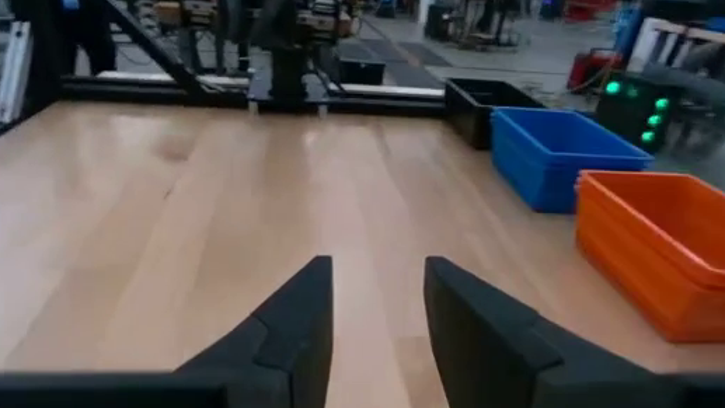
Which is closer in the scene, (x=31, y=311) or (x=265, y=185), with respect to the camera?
(x=31, y=311)

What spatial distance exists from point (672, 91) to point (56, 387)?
3.244 metres

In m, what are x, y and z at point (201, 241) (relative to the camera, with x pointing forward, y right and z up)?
(0.386, -0.140, -0.033)

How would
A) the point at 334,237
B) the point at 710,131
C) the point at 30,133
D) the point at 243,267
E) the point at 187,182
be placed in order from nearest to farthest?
1. the point at 243,267
2. the point at 334,237
3. the point at 187,182
4. the point at 30,133
5. the point at 710,131

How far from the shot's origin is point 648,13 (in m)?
2.935

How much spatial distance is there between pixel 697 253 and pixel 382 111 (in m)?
0.472

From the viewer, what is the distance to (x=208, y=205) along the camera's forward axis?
17.46 inches

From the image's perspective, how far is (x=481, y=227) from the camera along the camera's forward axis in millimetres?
464

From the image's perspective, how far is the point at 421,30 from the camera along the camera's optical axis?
173.53 inches

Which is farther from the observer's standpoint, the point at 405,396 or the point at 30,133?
the point at 30,133

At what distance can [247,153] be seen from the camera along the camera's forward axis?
569mm

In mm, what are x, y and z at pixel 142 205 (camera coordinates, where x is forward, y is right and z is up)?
(429, -214, -1)

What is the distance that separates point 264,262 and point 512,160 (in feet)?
1.065

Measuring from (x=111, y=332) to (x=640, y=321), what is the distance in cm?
38.3

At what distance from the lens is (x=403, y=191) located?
0.517 m

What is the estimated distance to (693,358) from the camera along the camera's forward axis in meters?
0.328

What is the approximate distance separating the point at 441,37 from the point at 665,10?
6.414ft

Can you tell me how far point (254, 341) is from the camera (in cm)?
6.4

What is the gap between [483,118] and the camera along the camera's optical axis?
626mm

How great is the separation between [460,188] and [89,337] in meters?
0.405

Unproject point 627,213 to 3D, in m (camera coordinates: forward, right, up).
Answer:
(0.360, 0.204, -0.008)

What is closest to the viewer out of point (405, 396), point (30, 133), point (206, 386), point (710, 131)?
point (206, 386)

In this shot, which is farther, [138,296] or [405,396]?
[138,296]
